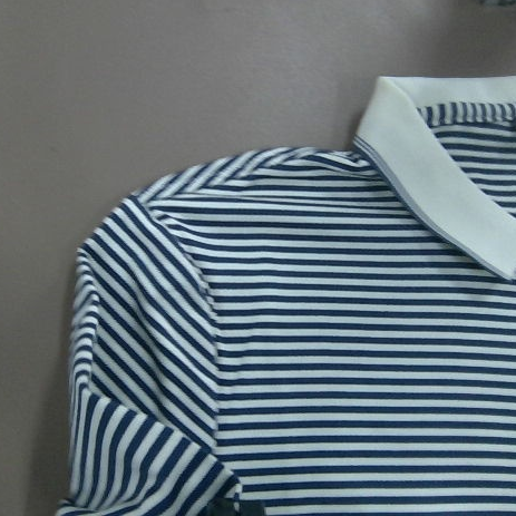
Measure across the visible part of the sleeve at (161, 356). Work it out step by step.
Physical span: about 6.2 cm
Edges: (70, 356), (215, 356)
Span in pixels = 215 - 70 = 145 px
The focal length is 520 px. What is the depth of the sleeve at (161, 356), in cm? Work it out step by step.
Depth = focal length * physical span / span in pixels = 520 * 6.2 / 145 = 22.2 cm
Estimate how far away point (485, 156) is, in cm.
28.3
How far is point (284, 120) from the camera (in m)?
0.27
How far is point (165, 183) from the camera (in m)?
0.25
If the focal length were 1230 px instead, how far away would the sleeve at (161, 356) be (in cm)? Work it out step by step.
Depth = focal length * physical span / span in pixels = 1230 * 6.2 / 145 = 52.6 cm
